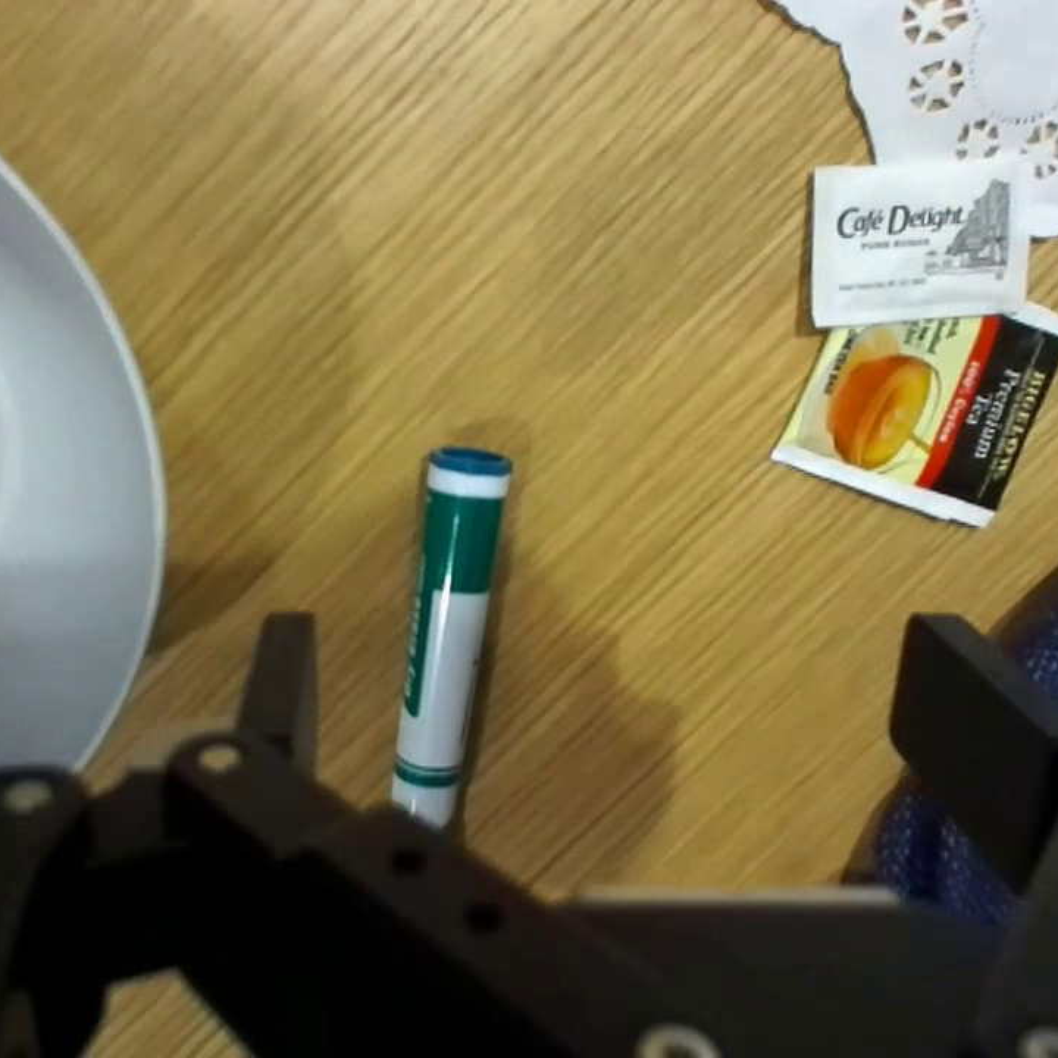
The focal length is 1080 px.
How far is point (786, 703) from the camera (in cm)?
29.2
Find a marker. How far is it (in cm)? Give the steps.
Pixel: (468, 475)
Edge pixels: (412, 633), (482, 641)
Size in the image = sqrt((482 - 412)**2 + (641 - 633)**2) = 70 px
True size ~ 1.7 cm
Depth = focal length * true size / size in the image = 1080 * 1.7 / 70 = 26.2 cm
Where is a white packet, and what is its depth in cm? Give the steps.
Pixel: (917, 237)
Edge pixels: (812, 248), (1025, 237)
Size in the image = sqrt((1025 - 812)**2 + (248 - 237)**2) = 213 px
True size ~ 5.4 cm
Depth = focal length * true size / size in the image = 1080 * 5.4 / 213 = 27.4 cm
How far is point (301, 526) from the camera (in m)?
0.259
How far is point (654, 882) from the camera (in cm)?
30.3
